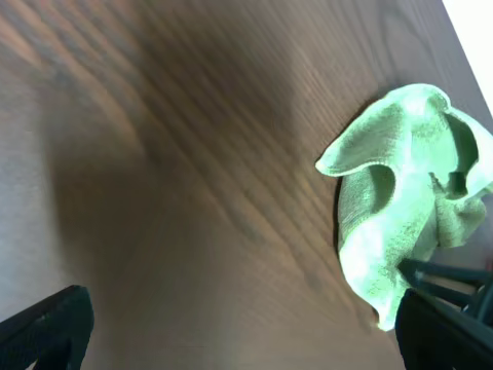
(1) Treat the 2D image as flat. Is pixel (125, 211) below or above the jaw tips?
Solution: Pixel (125, 211) appears above the jaw tips in the 2D image.
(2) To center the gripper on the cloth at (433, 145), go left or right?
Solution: The cloth at (433, 145) is positioned to the gripper's right.
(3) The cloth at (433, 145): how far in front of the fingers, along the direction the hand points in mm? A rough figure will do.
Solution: Along the tool axis, the cloth at (433, 145) sits beyond the tool tip by 237 mm.
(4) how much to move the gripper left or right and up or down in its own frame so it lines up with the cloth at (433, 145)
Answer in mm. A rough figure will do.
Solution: The sideways and vertical offset from the gripper's axis to the cloth at (433, 145) is 188 mm right and 35 mm down.
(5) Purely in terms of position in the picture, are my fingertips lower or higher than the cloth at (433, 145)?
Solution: In the picture, the fingertips appear lower than the cloth at (433, 145).
